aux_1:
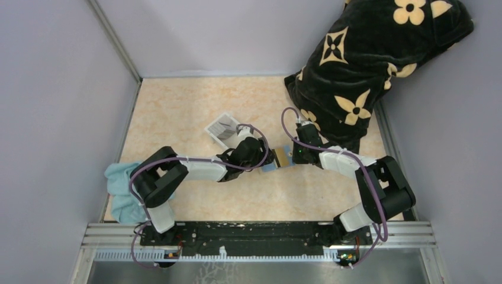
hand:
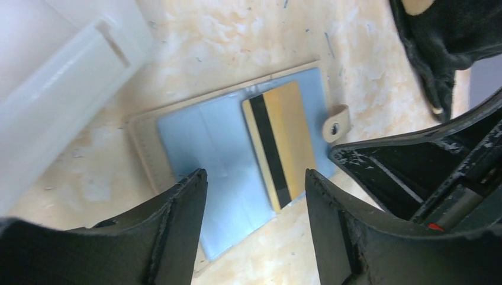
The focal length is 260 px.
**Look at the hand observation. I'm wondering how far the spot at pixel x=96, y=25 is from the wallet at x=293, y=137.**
Approximately 0.141 m.

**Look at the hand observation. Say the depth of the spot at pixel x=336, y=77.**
Approximately 0.232 m.

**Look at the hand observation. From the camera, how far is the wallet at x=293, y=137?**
Approximately 0.195 m.

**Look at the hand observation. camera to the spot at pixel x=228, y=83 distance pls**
Approximately 0.170 m.

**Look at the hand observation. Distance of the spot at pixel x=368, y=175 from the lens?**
Approximately 0.197 m.

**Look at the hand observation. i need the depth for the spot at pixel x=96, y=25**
Approximately 0.087 m.

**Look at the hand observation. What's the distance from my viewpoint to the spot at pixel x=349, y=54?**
Approximately 0.241 m.

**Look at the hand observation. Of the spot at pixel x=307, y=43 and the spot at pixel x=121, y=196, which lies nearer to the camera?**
The spot at pixel x=121, y=196.

